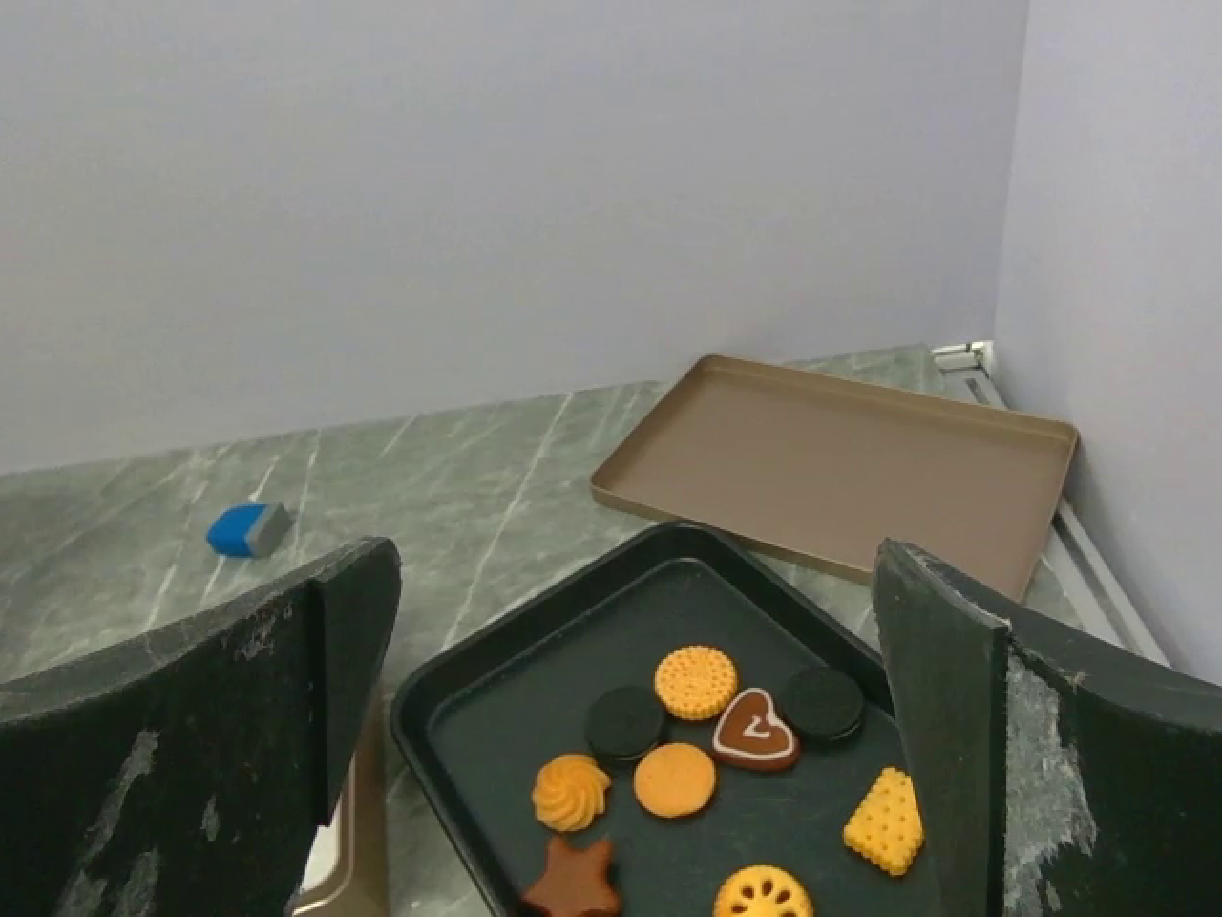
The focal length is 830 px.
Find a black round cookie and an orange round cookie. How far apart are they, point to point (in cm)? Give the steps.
Black round cookie: pixel (821, 698), depth ≈ 46.3 cm
Orange round cookie: pixel (699, 682), depth ≈ 48.4 cm
Gap in the image plane ≈ 6.8 cm
Depth gap = 48.4 - 46.3 = 2.1 cm
Total distance = √(gap in the image plane² + depth gap²) = √(6.8² + 2.1²) = 7.1 cm
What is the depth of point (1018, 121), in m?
0.633
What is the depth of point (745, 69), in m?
0.608
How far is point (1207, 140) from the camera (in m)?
0.409
